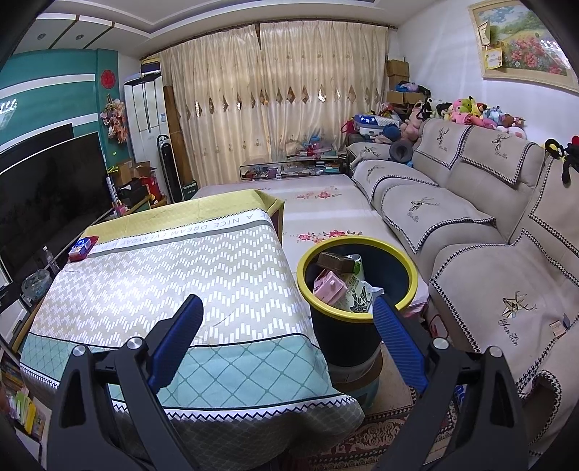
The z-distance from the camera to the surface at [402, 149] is 1.86 m.
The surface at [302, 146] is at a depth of 2.80 m.
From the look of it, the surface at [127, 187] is 1.80 m from the camera.
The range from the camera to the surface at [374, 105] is 2.40 m.
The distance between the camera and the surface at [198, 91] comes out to 2.32 m.
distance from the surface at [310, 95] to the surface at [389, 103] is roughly 1.00 m
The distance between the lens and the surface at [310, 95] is 2.43 m.
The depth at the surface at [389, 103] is 2.17 m.
